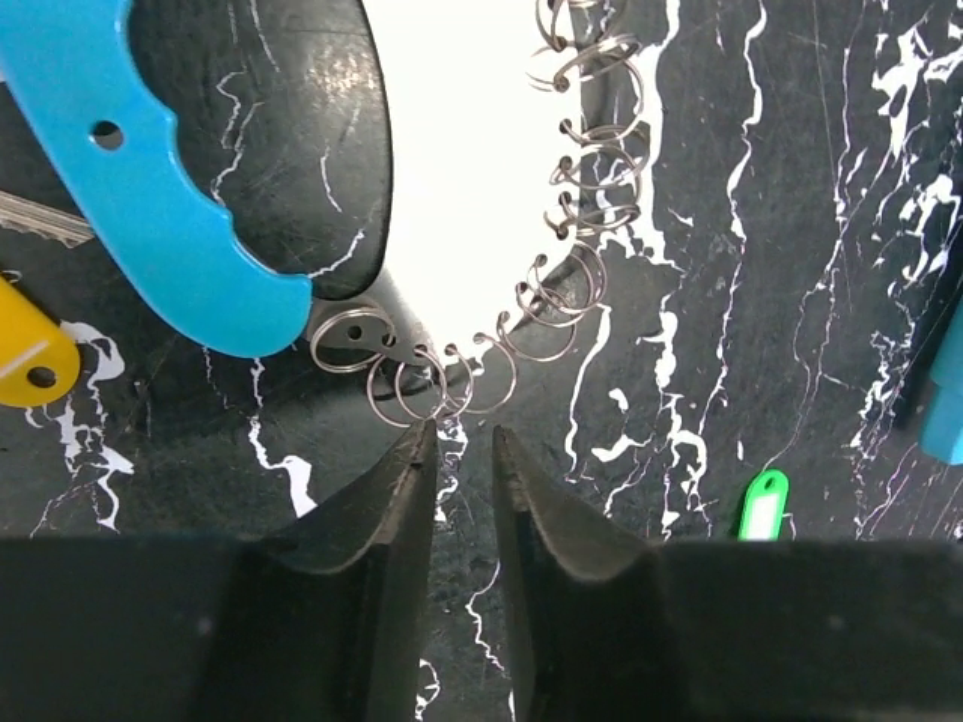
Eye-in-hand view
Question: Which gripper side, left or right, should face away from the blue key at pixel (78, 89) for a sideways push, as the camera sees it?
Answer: Right.

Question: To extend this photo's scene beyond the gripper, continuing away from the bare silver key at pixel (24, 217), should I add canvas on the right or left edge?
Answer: Right.

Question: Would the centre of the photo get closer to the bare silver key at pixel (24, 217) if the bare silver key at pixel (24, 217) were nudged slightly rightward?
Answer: Yes.

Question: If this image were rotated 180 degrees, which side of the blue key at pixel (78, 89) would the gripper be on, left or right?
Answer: Left.

